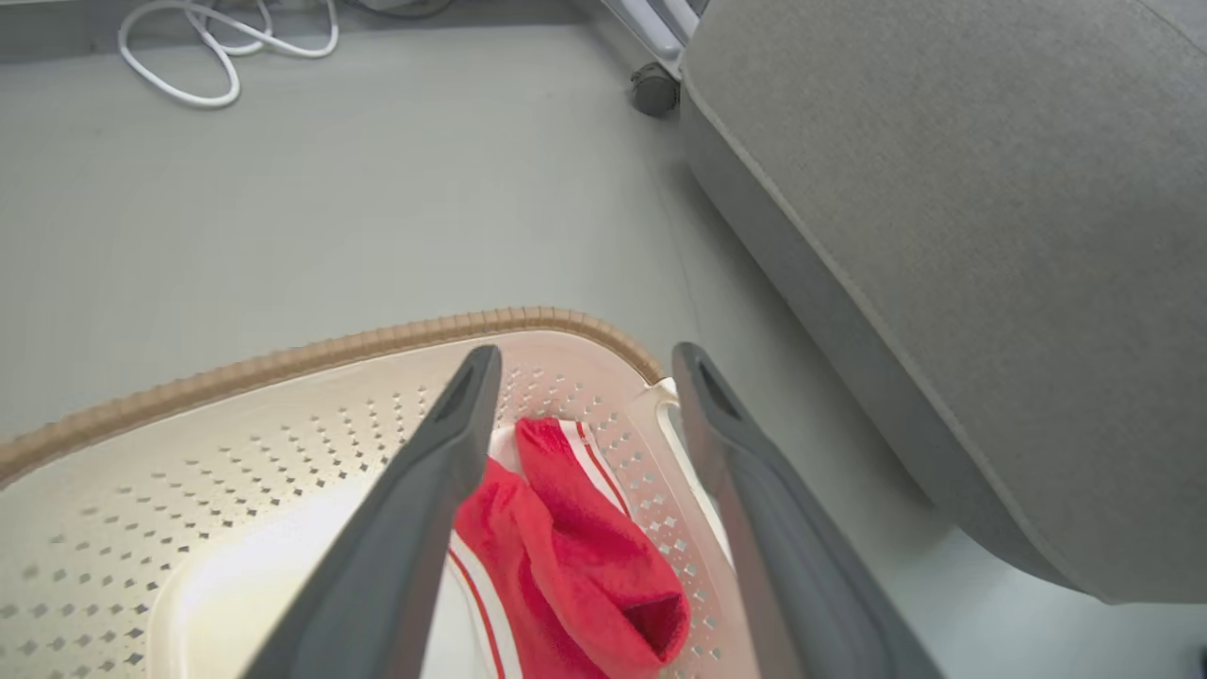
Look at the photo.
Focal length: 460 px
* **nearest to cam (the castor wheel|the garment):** The garment
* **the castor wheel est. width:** 6.6 centimetres
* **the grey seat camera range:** 27.6 centimetres
